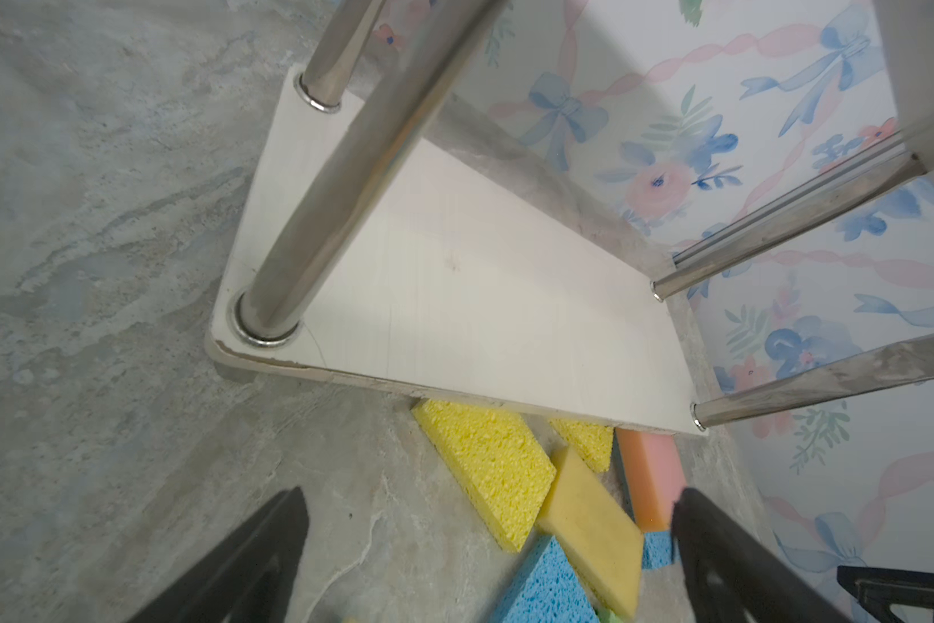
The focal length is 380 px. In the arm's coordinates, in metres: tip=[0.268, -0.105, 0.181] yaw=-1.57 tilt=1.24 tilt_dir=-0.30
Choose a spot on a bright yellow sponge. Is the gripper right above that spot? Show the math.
Bright yellow sponge: pixel (492, 453)
Where the gripper would land: (280, 556)
Offset right in the picture ≈ 0.128 m
Offset up in the picture ≈ 0.066 m
Picture right, in the arm's axes = (cos(yaw), sin(yaw)) = (cos(-1.57), sin(-1.57)) = (0.001, -1.000)
Picture up, in the arm's axes = (-sin(yaw), cos(yaw)) = (1.000, 0.001)
Move = offset right × picture right + offset up × picture up = 0.128 × (0.001, -1.000) + 0.066 × (1.000, 0.001) = (0.066, -0.128) m
Target = tip + move = (0.268, -0.105) + (0.066, -0.128) = (0.334, -0.233) m
Length of the move = √(0.066² + (-0.128)²) = 0.144 m
Lined up (within 0.02 m)? 0.144 ≥ 0.02, so no
